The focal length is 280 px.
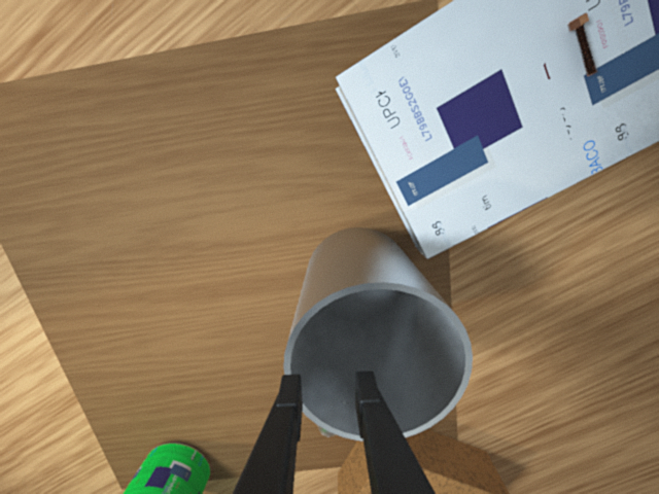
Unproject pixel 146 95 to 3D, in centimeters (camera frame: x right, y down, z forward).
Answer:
(-12.9, -10.7, 19.6)

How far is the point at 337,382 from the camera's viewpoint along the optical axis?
164mm

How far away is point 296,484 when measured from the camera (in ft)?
0.974

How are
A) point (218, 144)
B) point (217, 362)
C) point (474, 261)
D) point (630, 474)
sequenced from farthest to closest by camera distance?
point (630, 474) > point (217, 362) > point (474, 261) > point (218, 144)

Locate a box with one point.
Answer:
[438,462]

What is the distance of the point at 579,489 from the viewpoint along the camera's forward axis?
0.960ft

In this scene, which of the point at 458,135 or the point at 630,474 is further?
the point at 630,474

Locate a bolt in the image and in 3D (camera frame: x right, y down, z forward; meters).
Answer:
[584,42], at (0.144, -0.115, 0.157)

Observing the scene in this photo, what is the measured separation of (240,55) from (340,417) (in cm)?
23.2

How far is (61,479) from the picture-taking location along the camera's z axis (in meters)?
0.300

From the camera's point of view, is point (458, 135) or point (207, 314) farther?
point (207, 314)

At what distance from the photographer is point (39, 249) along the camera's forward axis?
0.229m

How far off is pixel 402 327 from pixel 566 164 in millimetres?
152

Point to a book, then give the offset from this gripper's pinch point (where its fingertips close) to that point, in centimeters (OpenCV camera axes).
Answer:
[503, 107], offset (10.7, -14.4, 5.8)

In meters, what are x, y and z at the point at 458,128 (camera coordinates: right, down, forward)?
(0.081, -0.075, 0.175)

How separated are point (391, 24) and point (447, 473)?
0.346 m

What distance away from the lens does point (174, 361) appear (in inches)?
10.10

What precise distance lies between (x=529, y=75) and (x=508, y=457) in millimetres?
343

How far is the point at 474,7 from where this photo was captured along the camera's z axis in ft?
0.517

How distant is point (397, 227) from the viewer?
0.219m

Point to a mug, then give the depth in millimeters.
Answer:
[374,336], 213 millimeters
